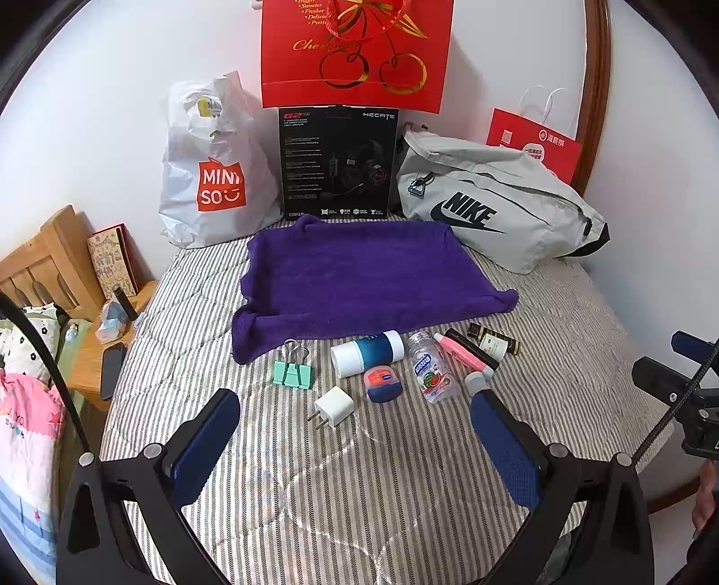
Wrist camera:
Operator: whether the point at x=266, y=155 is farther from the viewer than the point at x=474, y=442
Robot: yes
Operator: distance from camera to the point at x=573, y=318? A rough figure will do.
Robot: About 15 inches.
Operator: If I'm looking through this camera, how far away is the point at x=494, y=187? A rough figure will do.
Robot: Somewhere near 16 inches.
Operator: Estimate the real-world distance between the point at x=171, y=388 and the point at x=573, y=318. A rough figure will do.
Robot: It's about 25 inches.
